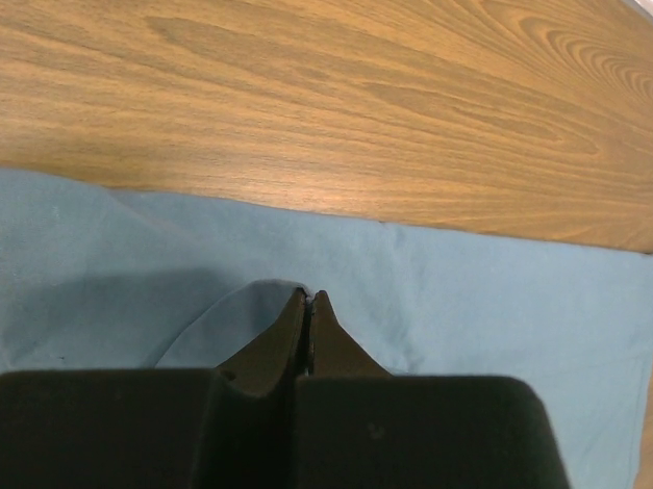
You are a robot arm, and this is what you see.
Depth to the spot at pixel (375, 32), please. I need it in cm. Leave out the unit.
23.0
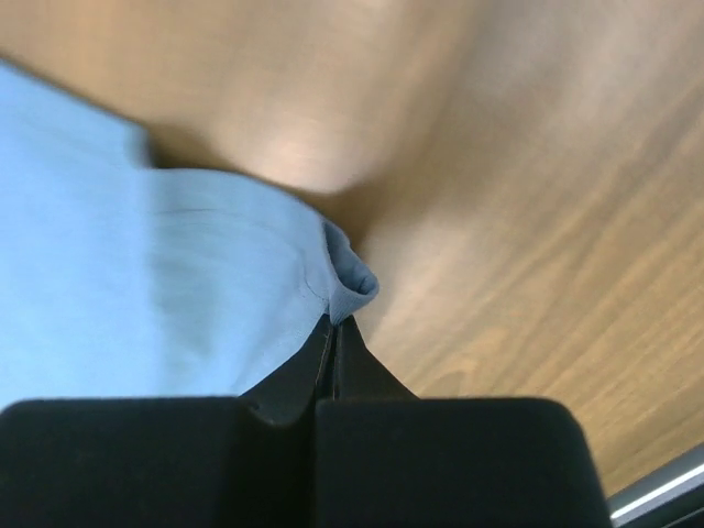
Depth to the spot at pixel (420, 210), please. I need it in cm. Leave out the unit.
16.1
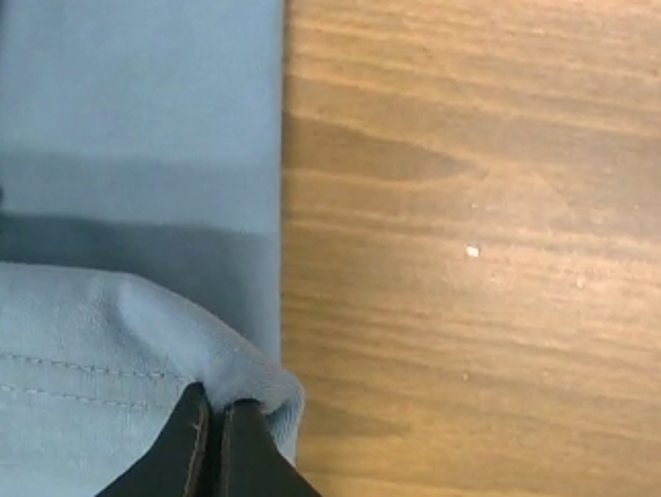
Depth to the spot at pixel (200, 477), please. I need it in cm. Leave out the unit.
10.2
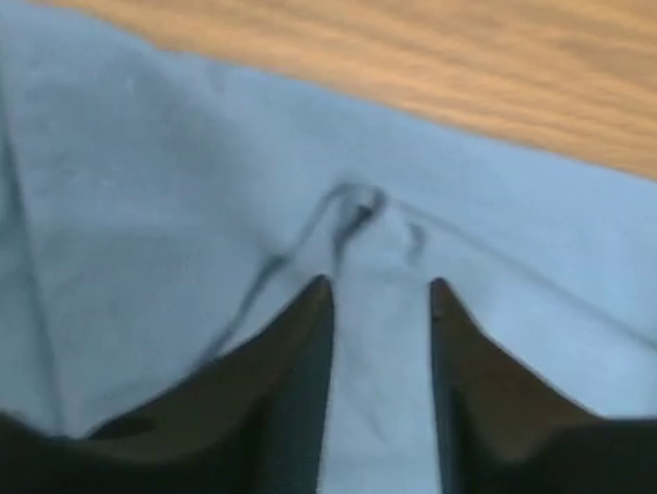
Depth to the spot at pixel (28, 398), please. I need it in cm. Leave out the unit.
18.6
